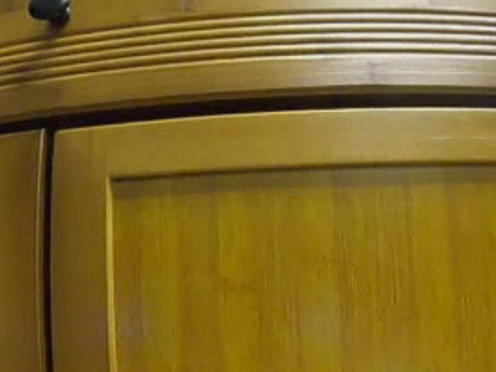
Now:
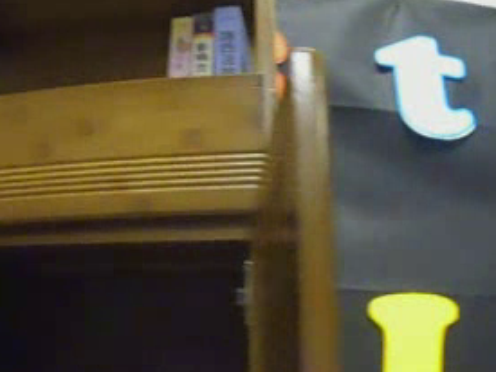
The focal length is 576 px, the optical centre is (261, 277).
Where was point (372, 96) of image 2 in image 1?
hidden
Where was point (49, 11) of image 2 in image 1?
out of view
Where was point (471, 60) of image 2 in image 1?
out of view
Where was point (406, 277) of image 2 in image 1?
out of view
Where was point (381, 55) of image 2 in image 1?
out of view
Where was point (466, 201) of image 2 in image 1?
out of view
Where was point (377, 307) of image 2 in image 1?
hidden
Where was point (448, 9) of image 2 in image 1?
out of view
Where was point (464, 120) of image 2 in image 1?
out of view
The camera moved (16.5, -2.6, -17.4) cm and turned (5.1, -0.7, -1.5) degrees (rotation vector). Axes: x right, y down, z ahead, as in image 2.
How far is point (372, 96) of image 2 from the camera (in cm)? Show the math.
In image 1: hidden, so can't triangulate
Depth by eye ≈ 109.9 cm
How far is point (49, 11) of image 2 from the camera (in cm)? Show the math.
In image 1: out of view, so can't triangulate
Depth by eye ≈ 88.3 cm
